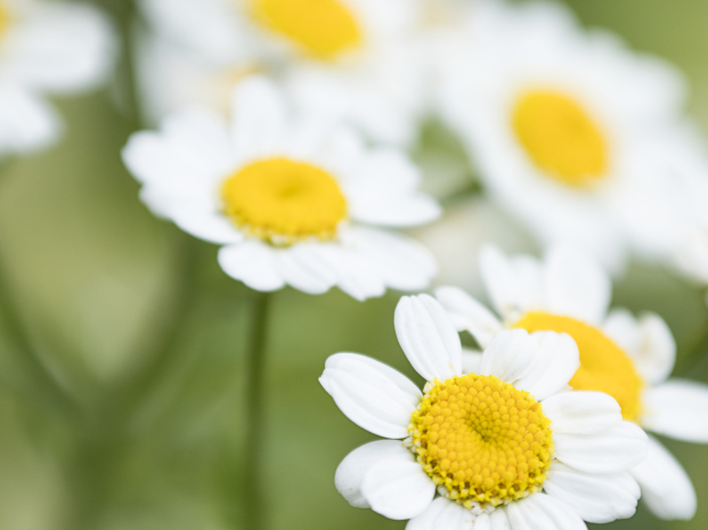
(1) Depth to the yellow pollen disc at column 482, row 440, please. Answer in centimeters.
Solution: 6.8
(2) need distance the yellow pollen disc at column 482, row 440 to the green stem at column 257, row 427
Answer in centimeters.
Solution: 1.8
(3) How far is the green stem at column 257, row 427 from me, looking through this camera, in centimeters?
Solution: 7.9
